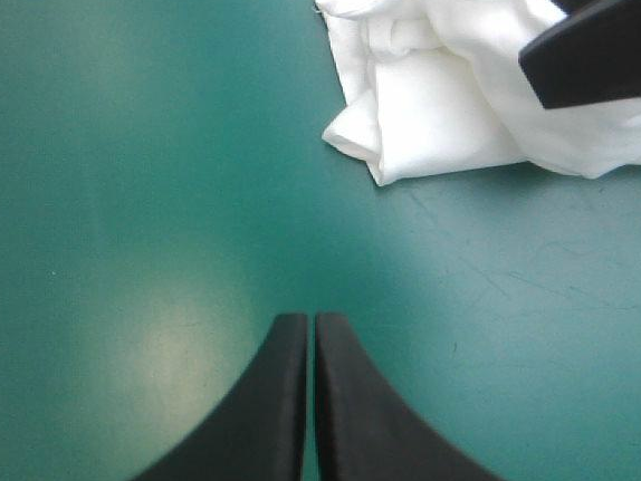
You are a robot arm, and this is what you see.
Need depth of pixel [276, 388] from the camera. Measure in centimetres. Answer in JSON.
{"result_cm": 8.6}

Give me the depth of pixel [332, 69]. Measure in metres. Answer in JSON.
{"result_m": 0.332}

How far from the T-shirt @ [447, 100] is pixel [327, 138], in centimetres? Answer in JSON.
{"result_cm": 7.2}

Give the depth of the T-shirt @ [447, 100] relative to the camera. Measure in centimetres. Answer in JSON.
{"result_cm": 31.6}

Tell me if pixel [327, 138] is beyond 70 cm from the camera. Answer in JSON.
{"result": false}

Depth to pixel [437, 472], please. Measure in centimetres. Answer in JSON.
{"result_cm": 6.6}

